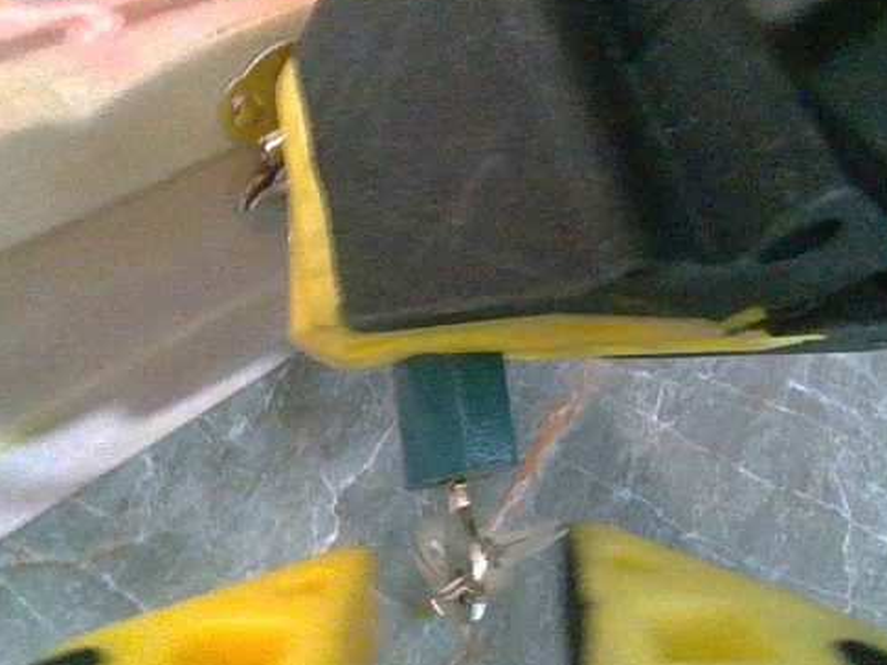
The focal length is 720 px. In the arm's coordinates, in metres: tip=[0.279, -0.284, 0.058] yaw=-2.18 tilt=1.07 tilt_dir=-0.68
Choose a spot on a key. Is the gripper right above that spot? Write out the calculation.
Key: at (460, 539)
Where the gripper would land: (441, 632)
Error right in the image ≈ 0.004 m
Error up in the image ≈ 0.016 m
Image right, in the arm's axes = (cos(yaw), sin(yaw)) = (cos(-2.18), sin(-2.18)) = (-0.572, -0.820)
Image up, in the arm's axes = (-sin(yaw), cos(yaw)) = (0.820, -0.572)
Move = error right × image right + error up × image up = 0.004 × (-0.572, -0.820) + 0.016 × (0.820, -0.572) = (0.011, -0.012) m
Target = tip + move = (0.279, -0.284) + (0.011, -0.012) = (0.290, -0.296) m
Distance to move = √(0.011² + (-0.012)²) = 0.016 m
Lined up (within 0.02 m)? 0.016 < 0.02, so yes
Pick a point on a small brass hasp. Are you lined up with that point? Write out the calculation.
Small brass hasp: at (258, 103)
Where the gripper would land: (441, 632)
Error right in the image ≈ -0.031 m
Error up in the image ≈ 0.055 m
Image right, in the arm's axes = (cos(yaw), sin(yaw)) = (cos(-2.18), sin(-2.18)) = (-0.572, -0.820)
Image up, in the arm's axes = (-sin(yaw), cos(yaw)) = (0.820, -0.572)
Move = error right × image right + error up × image up = -0.031 × (-0.572, -0.820) + 0.055 × (0.820, -0.572) = (0.063, -0.006) m
Target = tip + move = (0.279, -0.284) + (0.063, -0.006) = (0.342, -0.290) m
Distance to move = √(0.063² + (-0.006)²) = 0.063 m
Lined up (within 0.02 m)? 0.063 ≥ 0.02, so no
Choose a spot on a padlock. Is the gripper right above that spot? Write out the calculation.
Padlock: at (456, 425)
Where the gripper would land: (441, 632)
Error right in the image ≈ -0.003 m
Error up in the image ≈ 0.009 m
Image right, in the arm's axes = (cos(yaw), sin(yaw)) = (cos(-2.18), sin(-2.18)) = (-0.572, -0.820)
Image up, in the arm's axes = (-sin(yaw), cos(yaw)) = (0.820, -0.572)
Move = error right × image right + error up × image up = -0.003 × (-0.572, -0.820) + 0.009 × (0.820, -0.572) = (0.009, -0.003) m
Target = tip + move = (0.279, -0.284) + (0.009, -0.003) = (0.288, -0.287) m
Distance to move = √(0.009² + (-0.003)²) = 0.009 m
Lined up (within 0.02 m)? 0.009 < 0.02, so yes
